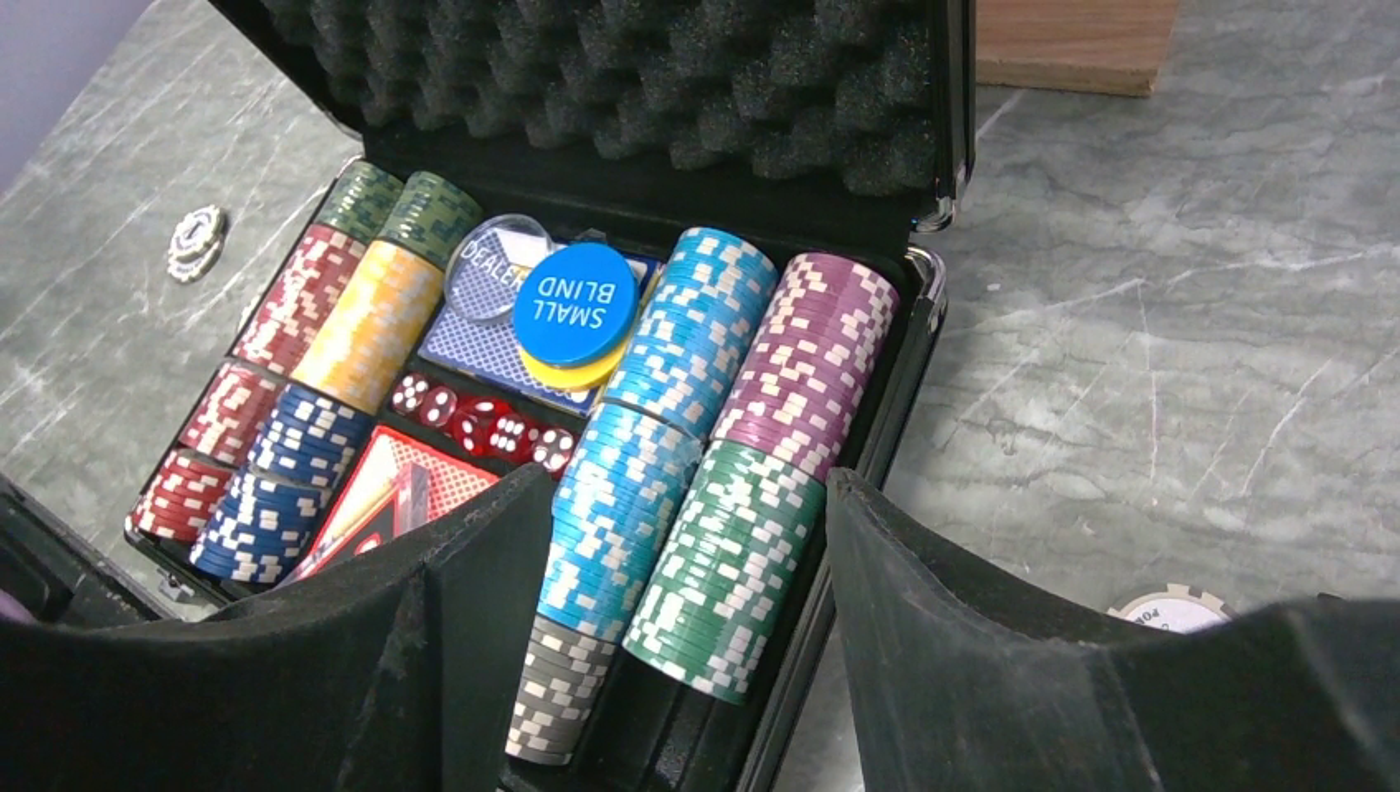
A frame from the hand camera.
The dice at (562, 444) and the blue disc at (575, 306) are 5.1 cm apart.
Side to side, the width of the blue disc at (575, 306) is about 5.0 cm.
